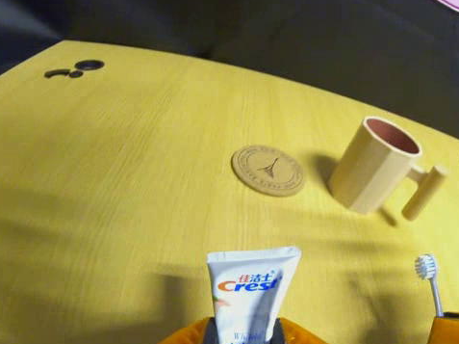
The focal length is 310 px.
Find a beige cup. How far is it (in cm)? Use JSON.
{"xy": [379, 158], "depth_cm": 29.2}
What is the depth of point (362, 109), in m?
0.603
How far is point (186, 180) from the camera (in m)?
0.308
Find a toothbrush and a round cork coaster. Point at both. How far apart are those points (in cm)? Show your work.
Toothbrush: at (426, 264), depth ≈ 21.1 cm
Round cork coaster: at (268, 170), depth ≈ 35.8 cm
Offset in the image plane ≈ 15.1 cm
Depth offset = 35.8 - 21.1 = 14.7 cm
Distance = √(offset in the image plane² + depth offset²) = √(15.1² + 14.7²) = 21.1 cm
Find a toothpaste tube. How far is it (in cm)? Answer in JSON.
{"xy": [251, 274], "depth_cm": 12.3}
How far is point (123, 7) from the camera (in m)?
0.443
